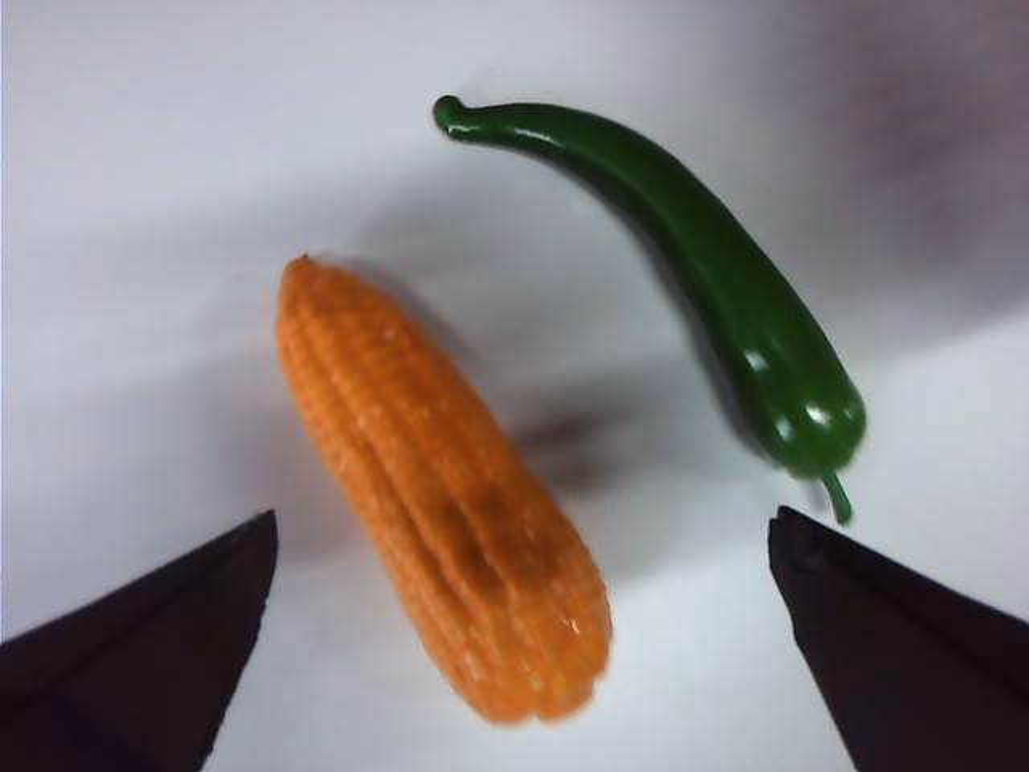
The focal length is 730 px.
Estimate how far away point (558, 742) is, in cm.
21.7
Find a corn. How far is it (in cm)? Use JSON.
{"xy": [494, 574], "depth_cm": 16.1}
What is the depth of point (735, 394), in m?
0.212
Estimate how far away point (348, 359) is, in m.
0.176
